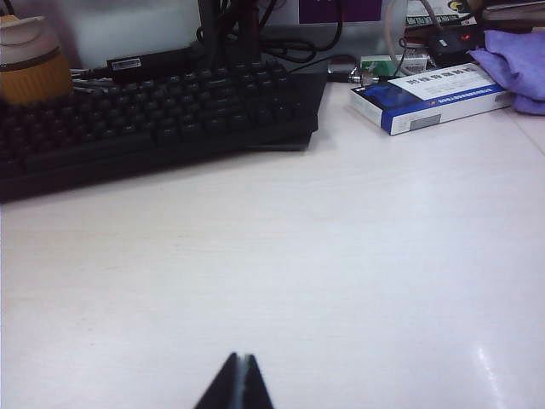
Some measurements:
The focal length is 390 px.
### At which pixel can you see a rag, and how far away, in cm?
x=519, y=71, 44.5 cm

